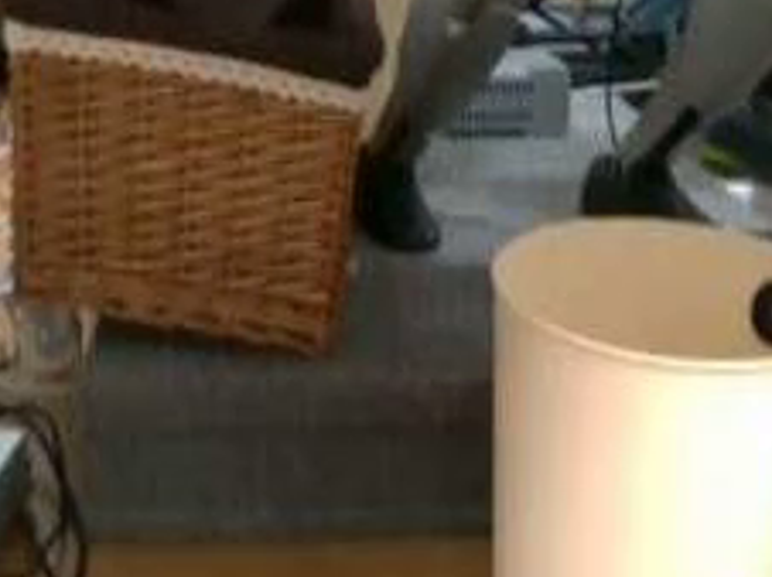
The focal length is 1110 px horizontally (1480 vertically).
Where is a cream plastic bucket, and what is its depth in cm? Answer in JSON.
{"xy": [667, 438], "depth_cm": 61.5}
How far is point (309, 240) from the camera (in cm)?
97.0
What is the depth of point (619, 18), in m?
2.059
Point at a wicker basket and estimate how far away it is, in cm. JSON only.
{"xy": [179, 175], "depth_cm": 95.9}
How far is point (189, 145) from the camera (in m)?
0.950
